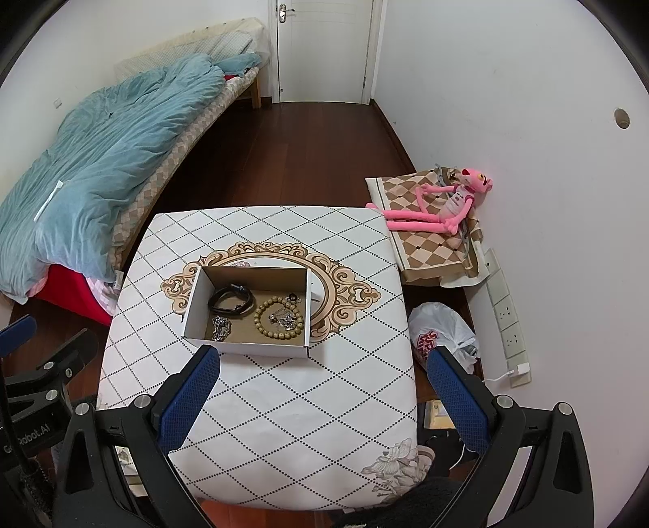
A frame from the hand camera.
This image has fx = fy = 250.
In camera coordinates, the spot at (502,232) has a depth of 61.8 centimeters.
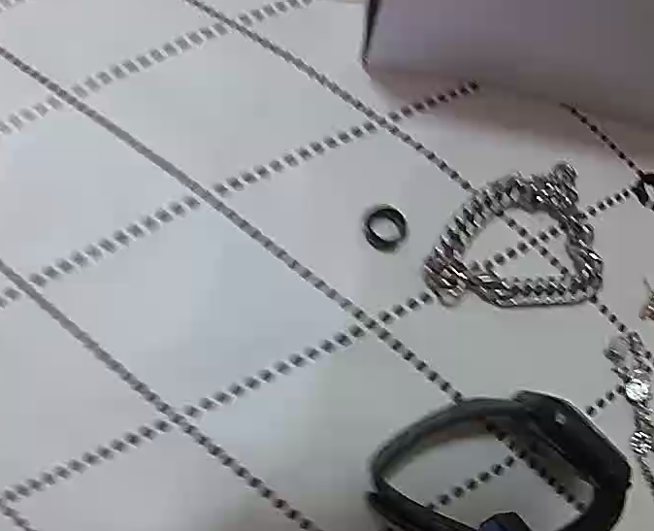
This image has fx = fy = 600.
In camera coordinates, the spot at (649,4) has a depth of 14.3 centimeters.
